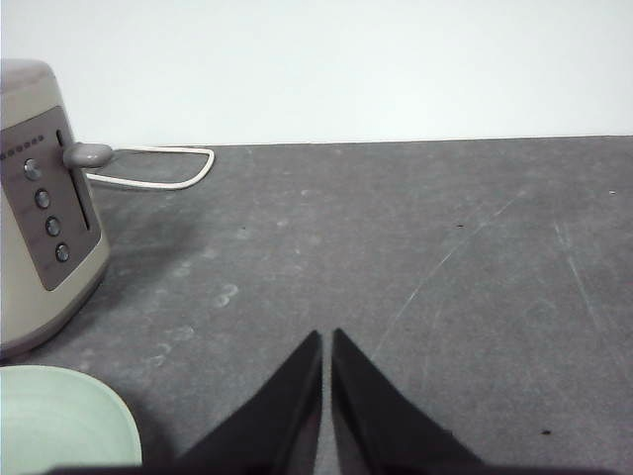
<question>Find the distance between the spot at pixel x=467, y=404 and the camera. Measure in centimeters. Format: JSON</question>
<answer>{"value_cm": 26.9}</answer>
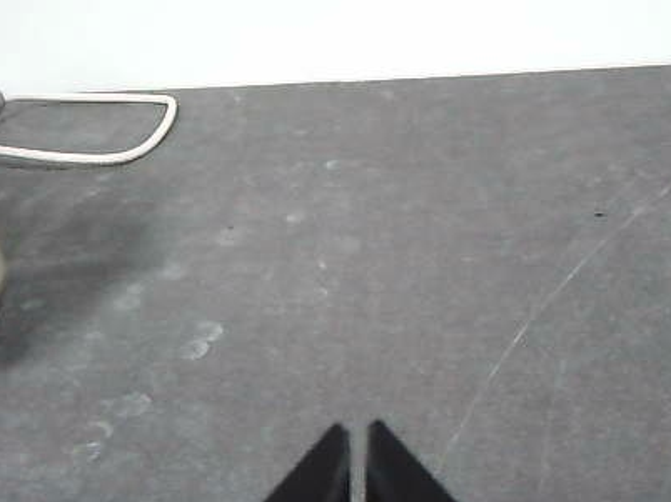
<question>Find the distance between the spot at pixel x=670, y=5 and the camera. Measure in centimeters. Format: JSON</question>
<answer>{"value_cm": 65.7}</answer>
